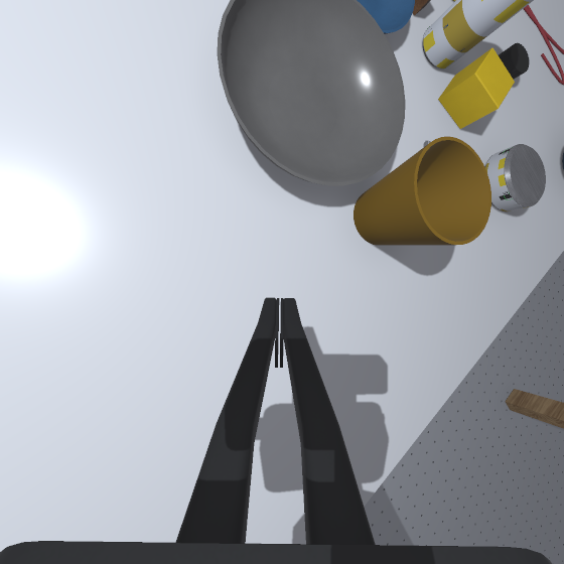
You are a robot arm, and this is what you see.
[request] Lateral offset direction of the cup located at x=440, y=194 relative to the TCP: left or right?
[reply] right
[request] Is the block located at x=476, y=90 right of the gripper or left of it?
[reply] right
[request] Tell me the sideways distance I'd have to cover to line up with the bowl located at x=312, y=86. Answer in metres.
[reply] 0.033m right
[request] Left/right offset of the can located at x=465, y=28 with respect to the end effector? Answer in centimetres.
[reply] 20.5cm right
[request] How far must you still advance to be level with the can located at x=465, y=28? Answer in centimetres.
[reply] roughly 28.6cm
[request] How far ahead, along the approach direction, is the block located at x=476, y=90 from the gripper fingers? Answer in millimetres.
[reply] roughly 279mm
